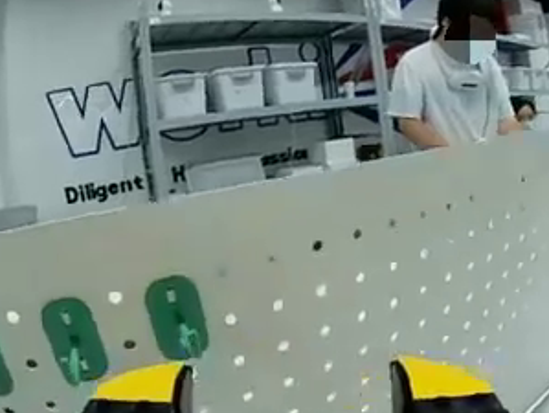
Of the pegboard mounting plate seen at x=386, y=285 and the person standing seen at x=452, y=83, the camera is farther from the person standing.
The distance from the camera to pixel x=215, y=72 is 2.04 m.
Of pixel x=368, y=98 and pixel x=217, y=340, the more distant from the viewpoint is pixel x=368, y=98.
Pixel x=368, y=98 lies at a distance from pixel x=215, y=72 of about 1.05 m.
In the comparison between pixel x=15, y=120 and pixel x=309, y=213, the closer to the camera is pixel x=309, y=213.
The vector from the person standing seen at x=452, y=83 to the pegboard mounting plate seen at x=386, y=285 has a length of 1.37 m.
